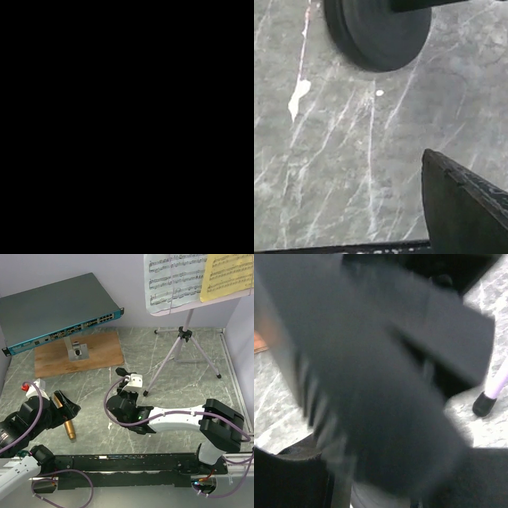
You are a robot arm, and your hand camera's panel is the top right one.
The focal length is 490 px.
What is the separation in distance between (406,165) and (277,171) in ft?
0.451

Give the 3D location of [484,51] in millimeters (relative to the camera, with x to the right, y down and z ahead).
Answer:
(103, -78, 520)

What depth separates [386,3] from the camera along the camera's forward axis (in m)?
0.401

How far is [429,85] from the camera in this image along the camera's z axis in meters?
0.473

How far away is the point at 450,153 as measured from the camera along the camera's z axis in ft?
1.655

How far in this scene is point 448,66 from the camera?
0.486m

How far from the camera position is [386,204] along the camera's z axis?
455mm

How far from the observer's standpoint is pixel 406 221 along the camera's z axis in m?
0.475

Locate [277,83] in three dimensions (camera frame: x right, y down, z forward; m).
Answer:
(-0.078, -0.033, 0.361)

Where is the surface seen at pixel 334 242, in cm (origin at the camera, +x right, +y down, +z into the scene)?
(-4.1, 9.7, 42.0)

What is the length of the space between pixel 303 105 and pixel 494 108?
243mm

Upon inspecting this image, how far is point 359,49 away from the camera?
39.0 cm

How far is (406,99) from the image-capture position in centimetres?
45.4

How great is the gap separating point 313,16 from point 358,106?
0.285 ft

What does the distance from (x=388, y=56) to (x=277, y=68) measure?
0.099 m

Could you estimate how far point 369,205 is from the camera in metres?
0.441

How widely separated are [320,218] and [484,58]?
24.1cm
